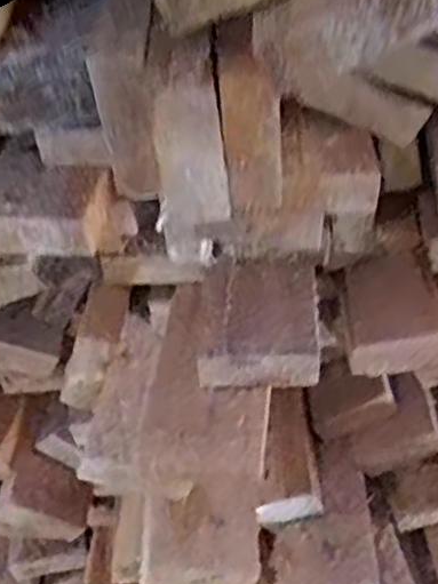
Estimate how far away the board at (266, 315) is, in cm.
33.3
